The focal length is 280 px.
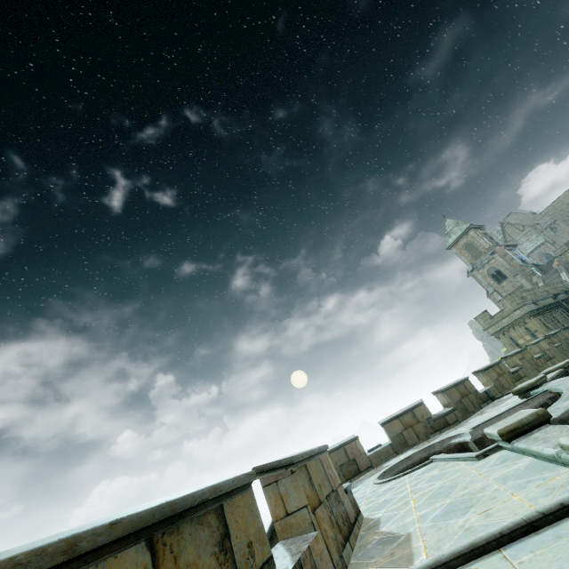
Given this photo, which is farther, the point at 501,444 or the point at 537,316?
the point at 537,316

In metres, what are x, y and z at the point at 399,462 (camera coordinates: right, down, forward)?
(4.23, 6.55, 10.46)

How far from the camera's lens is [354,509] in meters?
5.52

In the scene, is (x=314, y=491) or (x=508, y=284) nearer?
(x=314, y=491)

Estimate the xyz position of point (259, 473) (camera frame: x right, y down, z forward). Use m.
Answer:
(-0.37, 2.78, 4.19)

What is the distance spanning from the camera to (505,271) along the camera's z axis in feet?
149

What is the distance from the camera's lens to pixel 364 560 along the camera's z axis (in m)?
3.82

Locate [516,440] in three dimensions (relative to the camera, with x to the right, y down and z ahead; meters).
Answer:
(3.99, 2.69, 4.91)

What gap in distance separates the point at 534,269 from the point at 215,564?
2226 inches

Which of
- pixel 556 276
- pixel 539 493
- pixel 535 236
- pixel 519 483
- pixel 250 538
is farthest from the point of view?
pixel 535 236

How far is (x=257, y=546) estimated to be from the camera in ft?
8.24

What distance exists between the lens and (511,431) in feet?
16.3

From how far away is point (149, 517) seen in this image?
171 cm

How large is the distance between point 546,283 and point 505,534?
50.6m

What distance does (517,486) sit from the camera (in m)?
3.61

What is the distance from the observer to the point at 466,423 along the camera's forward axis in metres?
11.5

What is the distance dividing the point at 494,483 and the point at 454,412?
10295mm

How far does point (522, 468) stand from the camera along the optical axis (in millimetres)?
4113

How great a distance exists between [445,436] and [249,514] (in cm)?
1138

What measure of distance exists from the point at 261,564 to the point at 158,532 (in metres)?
1.23

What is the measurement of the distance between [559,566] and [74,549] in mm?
3119

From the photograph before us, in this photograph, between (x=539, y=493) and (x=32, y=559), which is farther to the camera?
(x=539, y=493)

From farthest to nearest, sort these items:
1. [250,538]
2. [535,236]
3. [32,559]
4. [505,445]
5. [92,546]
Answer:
[535,236] > [505,445] > [250,538] > [92,546] > [32,559]
